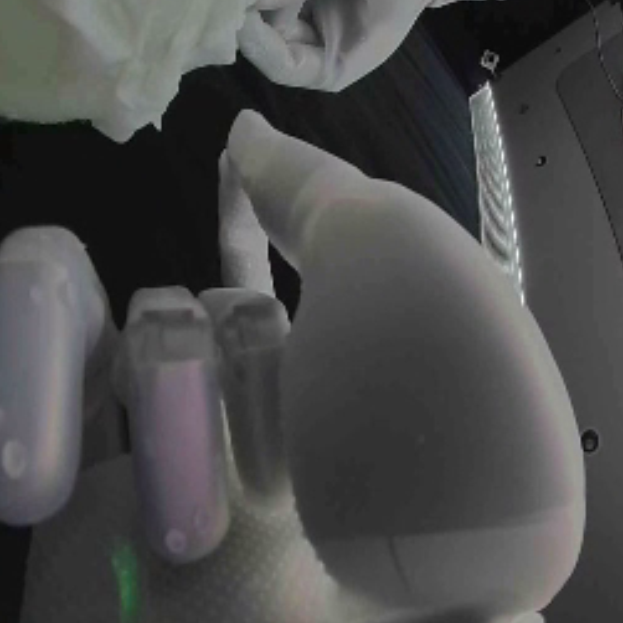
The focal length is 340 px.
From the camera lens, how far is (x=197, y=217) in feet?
2.122

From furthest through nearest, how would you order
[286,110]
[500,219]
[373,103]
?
[500,219], [373,103], [286,110]

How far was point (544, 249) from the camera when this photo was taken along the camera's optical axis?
1.472 meters

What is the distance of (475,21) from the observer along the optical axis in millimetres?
2024

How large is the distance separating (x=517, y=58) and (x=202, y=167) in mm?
2775

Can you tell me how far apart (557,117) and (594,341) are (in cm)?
124.5

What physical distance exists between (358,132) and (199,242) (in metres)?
0.711

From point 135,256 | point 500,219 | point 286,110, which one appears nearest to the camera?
point 135,256

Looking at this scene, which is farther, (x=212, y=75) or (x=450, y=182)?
(x=450, y=182)

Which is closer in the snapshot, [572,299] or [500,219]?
[572,299]

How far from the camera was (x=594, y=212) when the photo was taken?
127.2 centimetres

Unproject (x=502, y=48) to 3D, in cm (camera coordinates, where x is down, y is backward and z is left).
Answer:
(-166.9, -210.9, -158.7)

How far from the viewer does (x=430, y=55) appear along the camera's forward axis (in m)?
1.925

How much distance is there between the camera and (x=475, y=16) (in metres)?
1.997

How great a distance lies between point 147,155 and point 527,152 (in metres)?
2.152

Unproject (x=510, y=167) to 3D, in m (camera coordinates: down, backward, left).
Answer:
(-0.712, -1.854, -1.295)

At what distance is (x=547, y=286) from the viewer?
1391 mm

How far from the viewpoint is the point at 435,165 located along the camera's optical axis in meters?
1.519

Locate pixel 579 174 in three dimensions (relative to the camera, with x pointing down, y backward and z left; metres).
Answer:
(-0.541, -1.397, -1.454)

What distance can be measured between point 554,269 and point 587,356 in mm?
417

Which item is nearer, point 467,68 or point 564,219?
point 564,219

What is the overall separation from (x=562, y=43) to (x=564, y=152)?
0.919 m

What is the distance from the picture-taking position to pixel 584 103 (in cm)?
145.6
